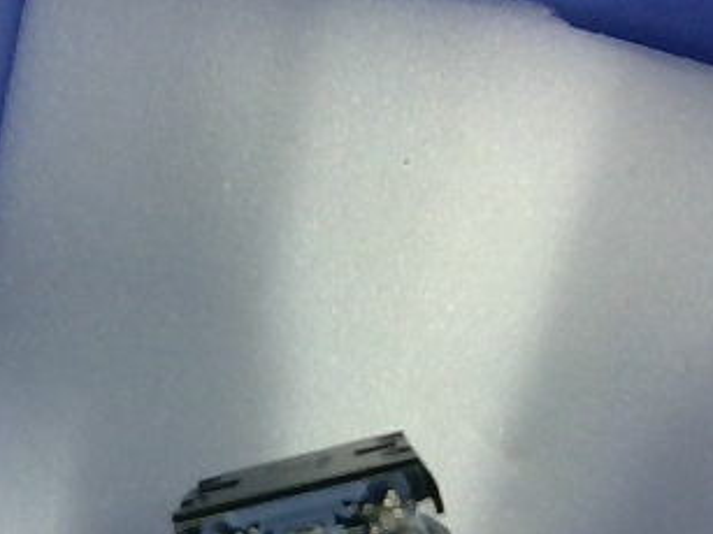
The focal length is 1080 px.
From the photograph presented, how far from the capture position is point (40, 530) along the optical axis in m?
0.190

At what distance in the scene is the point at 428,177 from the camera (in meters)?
0.190

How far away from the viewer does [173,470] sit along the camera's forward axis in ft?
0.628

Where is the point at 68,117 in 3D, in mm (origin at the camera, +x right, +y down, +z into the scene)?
(-49, -26, 182)

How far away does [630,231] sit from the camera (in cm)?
19.4

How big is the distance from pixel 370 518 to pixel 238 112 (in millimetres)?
74

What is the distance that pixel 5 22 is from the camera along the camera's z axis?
0.173 m

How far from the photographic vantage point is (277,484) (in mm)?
159

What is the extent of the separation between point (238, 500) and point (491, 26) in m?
0.091

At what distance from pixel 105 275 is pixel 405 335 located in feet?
0.177

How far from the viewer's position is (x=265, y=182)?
0.187 meters

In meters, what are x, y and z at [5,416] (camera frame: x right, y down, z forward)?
(-0.063, 0.027, 0.187)

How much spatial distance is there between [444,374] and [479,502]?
2.5cm

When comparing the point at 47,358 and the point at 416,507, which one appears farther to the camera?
the point at 47,358

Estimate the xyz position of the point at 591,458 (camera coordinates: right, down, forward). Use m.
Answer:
(0.042, 0.035, 0.198)

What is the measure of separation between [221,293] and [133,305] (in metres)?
0.016

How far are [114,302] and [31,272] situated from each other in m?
0.015

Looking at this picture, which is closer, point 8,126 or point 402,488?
point 402,488

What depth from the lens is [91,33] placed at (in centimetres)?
18.1

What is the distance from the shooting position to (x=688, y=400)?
0.198 meters

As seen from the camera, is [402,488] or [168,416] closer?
[402,488]
